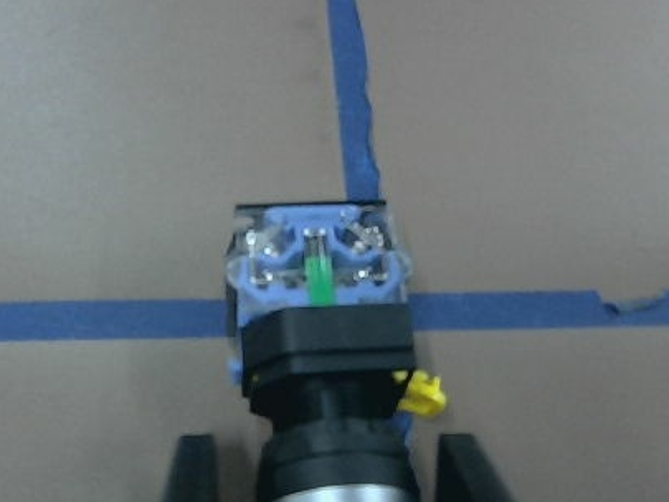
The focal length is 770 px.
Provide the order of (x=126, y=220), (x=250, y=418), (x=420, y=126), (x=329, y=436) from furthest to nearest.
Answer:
(x=420, y=126) > (x=126, y=220) > (x=250, y=418) > (x=329, y=436)

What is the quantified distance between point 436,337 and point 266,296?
0.050 meters

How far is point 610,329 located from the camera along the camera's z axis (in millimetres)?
187

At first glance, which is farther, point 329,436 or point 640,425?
point 640,425

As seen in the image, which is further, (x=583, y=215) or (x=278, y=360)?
(x=583, y=215)

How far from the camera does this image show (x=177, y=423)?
162 mm

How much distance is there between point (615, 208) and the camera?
0.672 ft

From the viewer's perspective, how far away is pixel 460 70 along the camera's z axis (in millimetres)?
223

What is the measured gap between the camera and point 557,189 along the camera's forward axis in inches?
8.10

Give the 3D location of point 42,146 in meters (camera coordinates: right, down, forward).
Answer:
(-0.074, -0.027, 0.193)

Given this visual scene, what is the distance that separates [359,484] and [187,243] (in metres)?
0.078

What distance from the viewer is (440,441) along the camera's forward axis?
0.509 feet

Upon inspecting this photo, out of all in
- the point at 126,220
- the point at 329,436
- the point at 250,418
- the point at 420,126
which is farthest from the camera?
the point at 420,126

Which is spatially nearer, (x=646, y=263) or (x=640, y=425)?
(x=640, y=425)

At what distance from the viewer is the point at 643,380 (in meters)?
0.181

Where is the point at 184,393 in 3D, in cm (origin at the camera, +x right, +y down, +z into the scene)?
(-3.3, 3.1, 16.5)

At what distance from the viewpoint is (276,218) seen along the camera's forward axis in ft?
0.518

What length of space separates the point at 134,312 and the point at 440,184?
84 mm

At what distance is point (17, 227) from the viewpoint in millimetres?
180

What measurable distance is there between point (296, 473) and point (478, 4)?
0.525 ft

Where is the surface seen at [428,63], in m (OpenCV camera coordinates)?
(0.026, -0.052, 0.223)

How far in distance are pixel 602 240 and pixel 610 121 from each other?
0.039 meters

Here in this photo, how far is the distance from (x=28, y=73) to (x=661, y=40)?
0.181m
